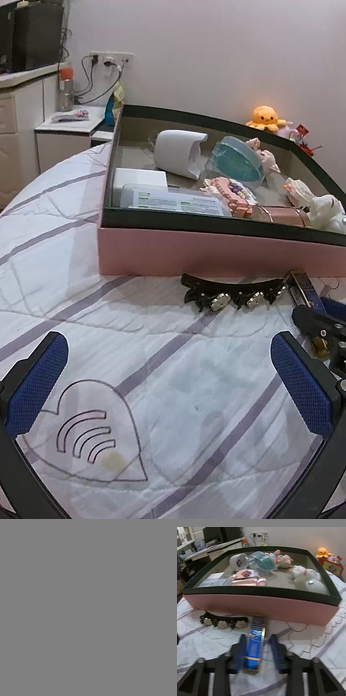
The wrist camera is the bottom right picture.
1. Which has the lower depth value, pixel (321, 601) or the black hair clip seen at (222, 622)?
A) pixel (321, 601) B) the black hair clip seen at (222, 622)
A) pixel (321, 601)
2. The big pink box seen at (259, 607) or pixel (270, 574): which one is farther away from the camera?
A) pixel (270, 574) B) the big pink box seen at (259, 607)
A) pixel (270, 574)
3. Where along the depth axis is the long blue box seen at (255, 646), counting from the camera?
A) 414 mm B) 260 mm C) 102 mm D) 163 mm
C) 102 mm
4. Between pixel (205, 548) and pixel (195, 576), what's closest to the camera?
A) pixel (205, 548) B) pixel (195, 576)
B) pixel (195, 576)
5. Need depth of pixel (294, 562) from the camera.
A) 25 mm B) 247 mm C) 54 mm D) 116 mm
B) 247 mm
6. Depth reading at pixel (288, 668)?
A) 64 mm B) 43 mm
A) 64 mm
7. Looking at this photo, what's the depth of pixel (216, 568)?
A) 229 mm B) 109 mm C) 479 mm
A) 229 mm
